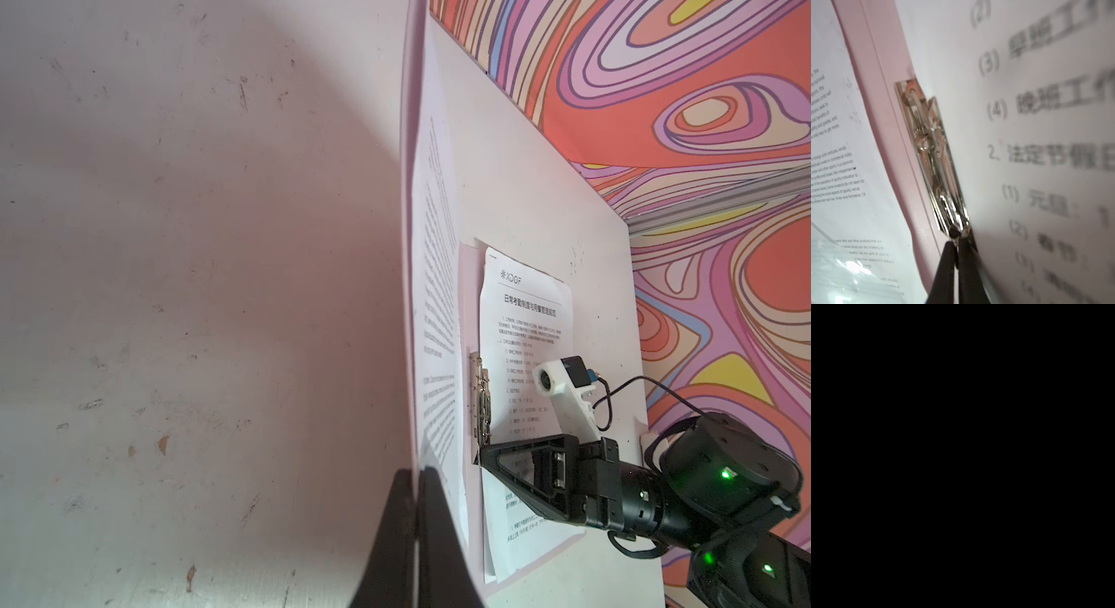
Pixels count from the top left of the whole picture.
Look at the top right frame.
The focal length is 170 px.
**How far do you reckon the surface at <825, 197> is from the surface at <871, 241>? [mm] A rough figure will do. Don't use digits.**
Fifty-nine millimetres

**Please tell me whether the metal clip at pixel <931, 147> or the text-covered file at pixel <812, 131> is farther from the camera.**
The text-covered file

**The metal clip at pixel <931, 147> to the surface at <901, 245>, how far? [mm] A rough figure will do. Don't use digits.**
Ninety-nine millimetres

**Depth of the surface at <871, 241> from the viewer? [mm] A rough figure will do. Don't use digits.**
One hundred fifty-three millimetres

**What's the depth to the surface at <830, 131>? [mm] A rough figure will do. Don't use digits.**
One hundred thirty-one millimetres

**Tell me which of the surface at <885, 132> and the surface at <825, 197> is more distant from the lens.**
The surface at <825, 197>

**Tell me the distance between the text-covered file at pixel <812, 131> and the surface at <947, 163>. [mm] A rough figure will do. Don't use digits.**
One hundred thirty-one millimetres

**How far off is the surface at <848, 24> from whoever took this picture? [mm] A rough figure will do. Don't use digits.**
Ninety-nine millimetres

